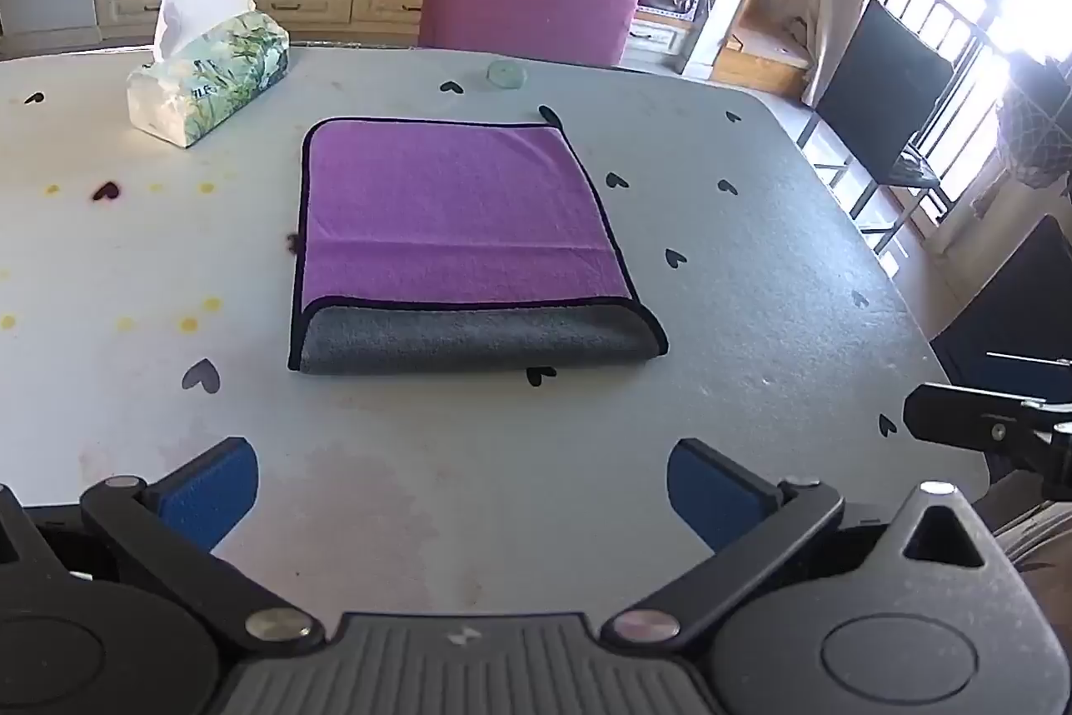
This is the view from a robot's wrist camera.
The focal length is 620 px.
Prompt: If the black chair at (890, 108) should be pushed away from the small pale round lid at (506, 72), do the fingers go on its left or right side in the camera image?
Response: left

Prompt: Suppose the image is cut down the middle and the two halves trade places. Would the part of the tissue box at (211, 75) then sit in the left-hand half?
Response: no

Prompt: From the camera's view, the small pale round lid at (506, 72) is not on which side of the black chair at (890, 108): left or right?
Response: right

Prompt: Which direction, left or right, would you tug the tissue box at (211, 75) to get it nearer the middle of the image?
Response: right

